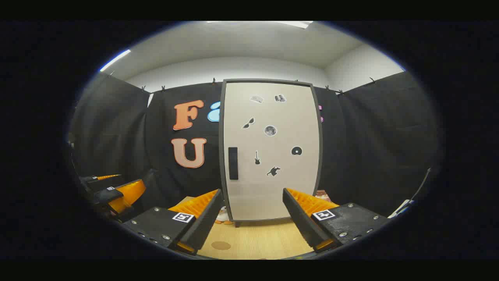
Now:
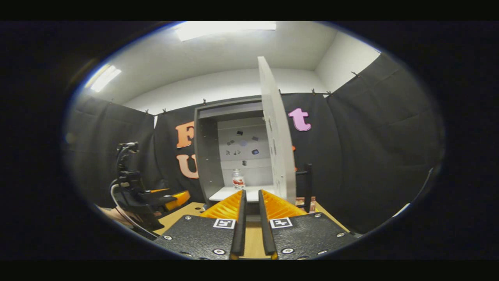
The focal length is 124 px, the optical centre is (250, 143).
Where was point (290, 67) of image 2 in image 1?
[301, 62]
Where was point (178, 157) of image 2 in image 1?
[173, 141]
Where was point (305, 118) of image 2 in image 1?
[318, 112]
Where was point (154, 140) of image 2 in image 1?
[145, 120]
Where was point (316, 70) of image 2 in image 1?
[326, 69]
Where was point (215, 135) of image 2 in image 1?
hidden
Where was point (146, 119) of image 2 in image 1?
[141, 96]
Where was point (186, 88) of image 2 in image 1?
[189, 66]
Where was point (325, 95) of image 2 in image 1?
[337, 93]
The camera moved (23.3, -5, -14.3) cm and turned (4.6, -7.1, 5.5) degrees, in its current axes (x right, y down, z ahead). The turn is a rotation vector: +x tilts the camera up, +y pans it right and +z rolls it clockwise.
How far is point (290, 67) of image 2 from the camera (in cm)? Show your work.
Match in image 1: (301, 62)
Lens distortion: too large to triangulate
Depth by eye ≈ 187.0 cm
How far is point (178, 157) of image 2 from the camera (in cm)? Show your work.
Match in image 1: (173, 141)
Lens distortion: too large to triangulate
Depth by eye ≈ 121.0 cm
